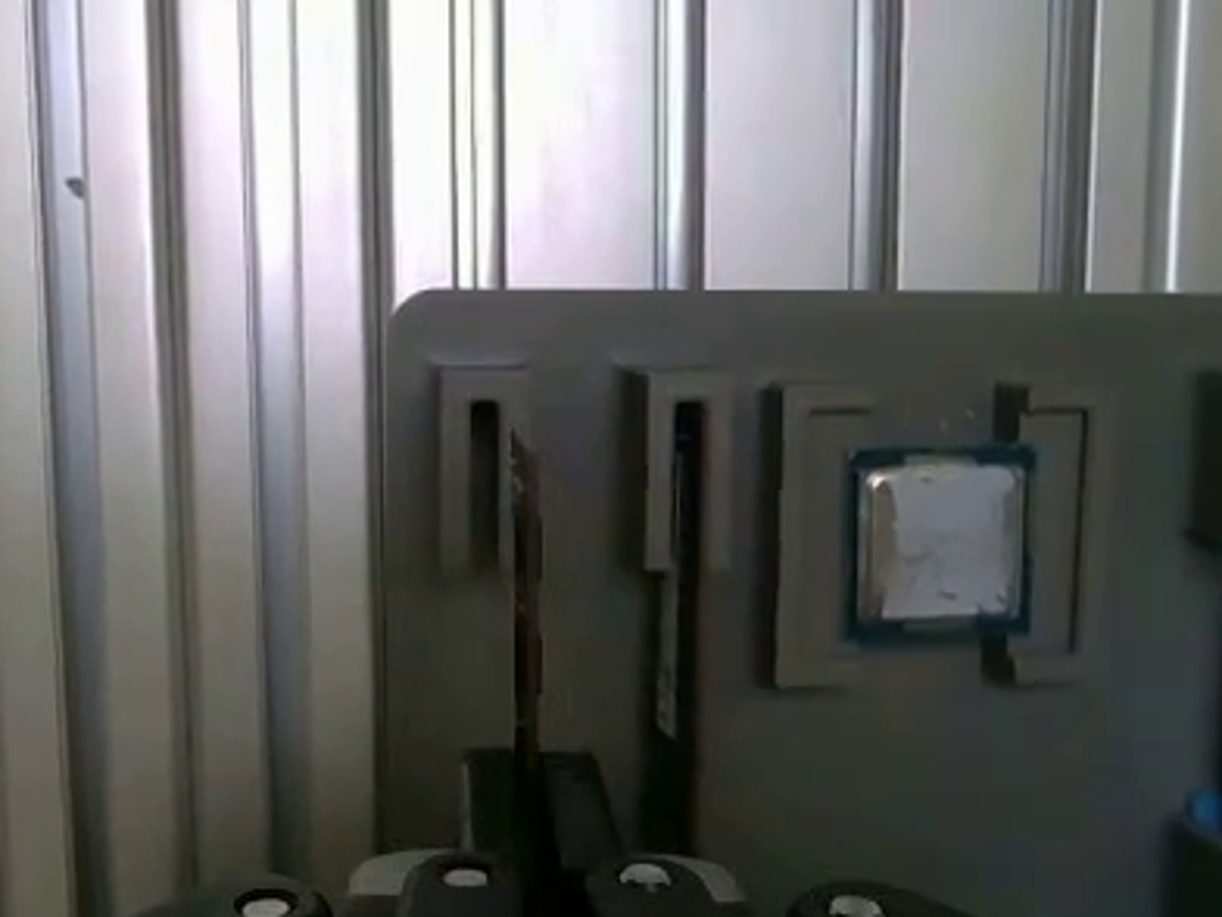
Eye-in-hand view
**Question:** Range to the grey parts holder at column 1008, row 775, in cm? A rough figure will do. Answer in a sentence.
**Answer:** Measured from the camera, the grey parts holder at column 1008, row 775 is 24 centimetres away.

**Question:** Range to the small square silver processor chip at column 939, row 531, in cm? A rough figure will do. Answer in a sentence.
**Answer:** Measured from the camera, the small square silver processor chip at column 939, row 531 is 23 centimetres away.

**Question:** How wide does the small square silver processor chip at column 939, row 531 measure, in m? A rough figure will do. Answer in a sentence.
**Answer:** The width of the small square silver processor chip at column 939, row 531 is 0.03 metres.

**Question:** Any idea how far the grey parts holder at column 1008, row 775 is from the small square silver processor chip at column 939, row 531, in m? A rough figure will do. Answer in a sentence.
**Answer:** The small square silver processor chip at column 939, row 531 lies at a distance from the grey parts holder at column 1008, row 775 of about 0.06 metres.

